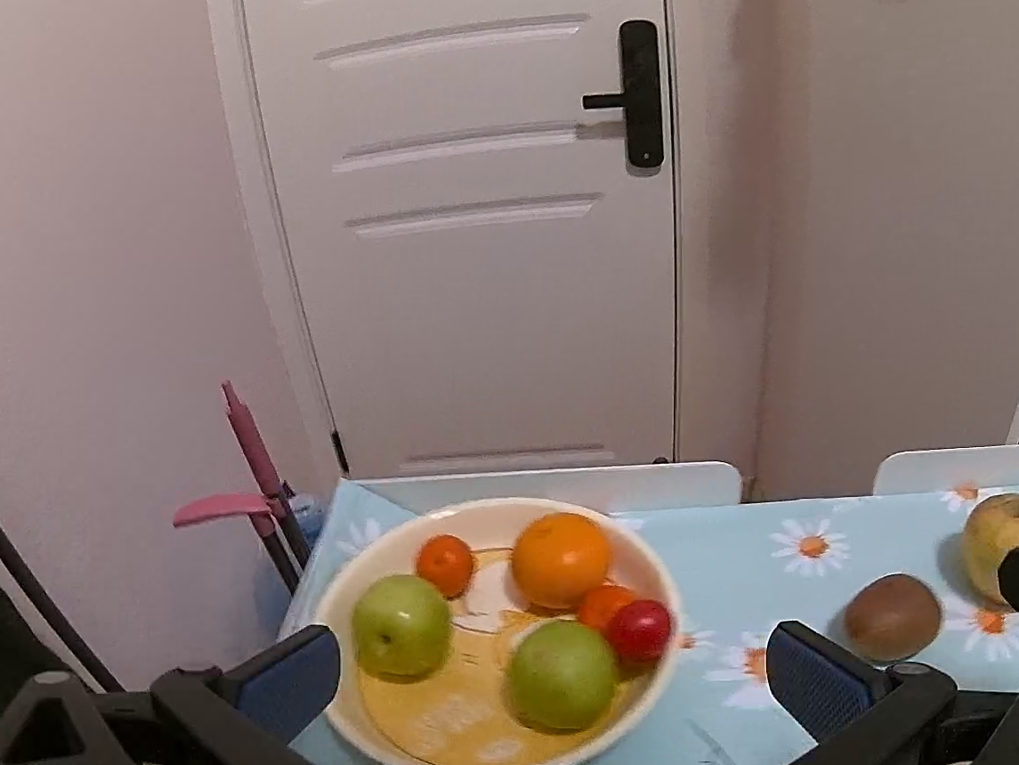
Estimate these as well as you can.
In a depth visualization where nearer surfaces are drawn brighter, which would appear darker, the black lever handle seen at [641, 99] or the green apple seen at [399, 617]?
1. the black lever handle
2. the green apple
1
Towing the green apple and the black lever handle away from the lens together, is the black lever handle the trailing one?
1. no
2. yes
1
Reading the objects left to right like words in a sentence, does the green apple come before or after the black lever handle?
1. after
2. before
2
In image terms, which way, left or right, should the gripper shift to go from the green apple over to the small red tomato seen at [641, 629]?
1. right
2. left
1
